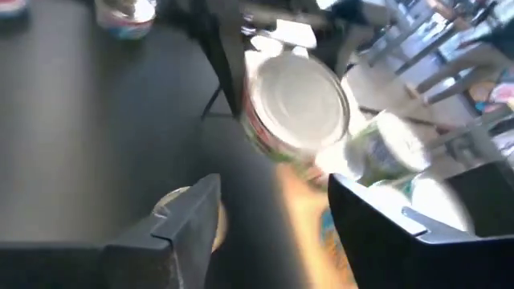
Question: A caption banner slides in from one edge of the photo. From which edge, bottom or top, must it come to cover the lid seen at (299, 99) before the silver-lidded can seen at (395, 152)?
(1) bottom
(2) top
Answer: 2

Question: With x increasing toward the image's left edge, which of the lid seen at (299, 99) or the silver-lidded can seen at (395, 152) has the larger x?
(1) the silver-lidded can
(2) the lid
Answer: 2

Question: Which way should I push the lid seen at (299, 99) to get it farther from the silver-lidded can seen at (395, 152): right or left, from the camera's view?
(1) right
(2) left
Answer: 2

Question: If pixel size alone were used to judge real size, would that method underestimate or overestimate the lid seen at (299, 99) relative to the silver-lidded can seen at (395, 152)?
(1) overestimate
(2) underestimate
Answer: 1

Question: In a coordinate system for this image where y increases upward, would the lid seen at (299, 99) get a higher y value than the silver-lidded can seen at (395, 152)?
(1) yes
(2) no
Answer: 1

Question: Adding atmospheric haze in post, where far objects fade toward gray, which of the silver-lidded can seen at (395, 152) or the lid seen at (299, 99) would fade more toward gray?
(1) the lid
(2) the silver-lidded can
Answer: 2

